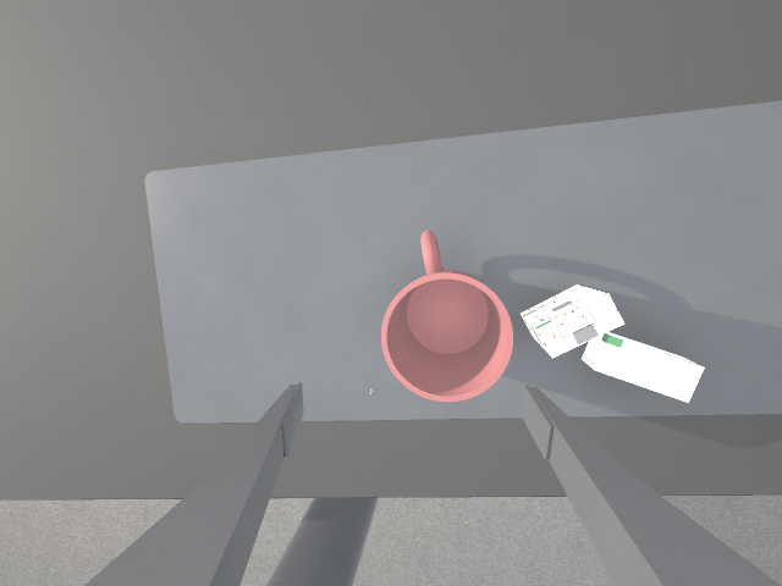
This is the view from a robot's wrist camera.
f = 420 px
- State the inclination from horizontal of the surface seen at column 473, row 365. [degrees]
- Approximately 88°.
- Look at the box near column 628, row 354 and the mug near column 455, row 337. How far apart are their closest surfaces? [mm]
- Approximately 77 millimeters.
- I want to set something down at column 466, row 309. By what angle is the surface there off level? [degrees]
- Approximately 0°.
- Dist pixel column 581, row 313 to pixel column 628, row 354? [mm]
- Approximately 70 millimeters.
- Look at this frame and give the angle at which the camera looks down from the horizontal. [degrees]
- Approximately 80°.
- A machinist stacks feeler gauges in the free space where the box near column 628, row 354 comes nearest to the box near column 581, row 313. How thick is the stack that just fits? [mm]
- Approximately 15 millimeters.
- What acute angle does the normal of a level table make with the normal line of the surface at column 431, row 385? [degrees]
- Approximately 89°.
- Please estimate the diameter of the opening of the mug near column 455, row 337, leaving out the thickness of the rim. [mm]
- Approximately 74 millimeters.
